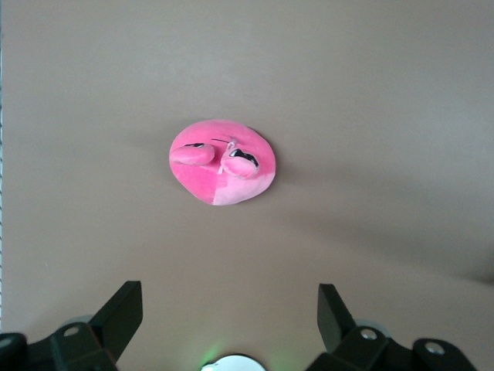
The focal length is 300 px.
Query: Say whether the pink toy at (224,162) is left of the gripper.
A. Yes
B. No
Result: A. Yes
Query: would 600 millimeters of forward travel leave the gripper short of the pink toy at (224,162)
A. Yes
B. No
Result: B. No
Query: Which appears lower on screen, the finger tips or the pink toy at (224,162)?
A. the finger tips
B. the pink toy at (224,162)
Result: A. the finger tips
